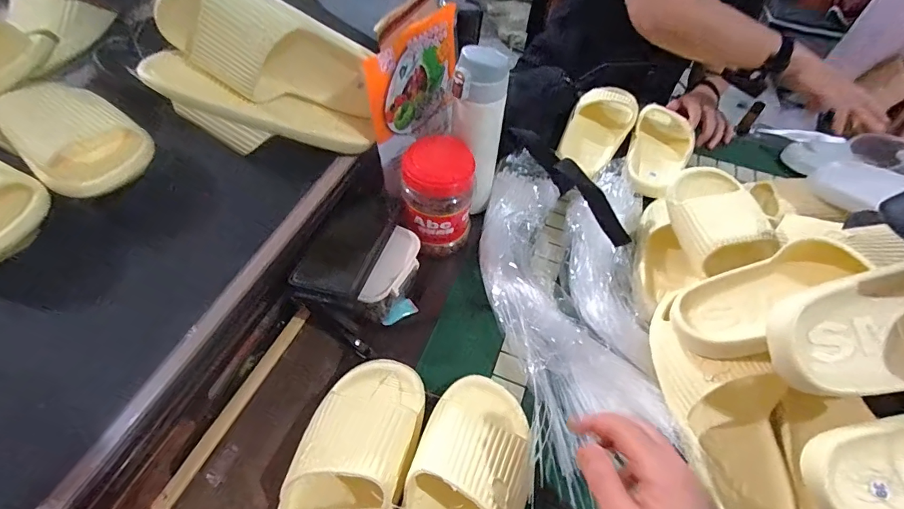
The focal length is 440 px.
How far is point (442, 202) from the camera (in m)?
0.52
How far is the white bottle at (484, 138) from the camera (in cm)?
56.3
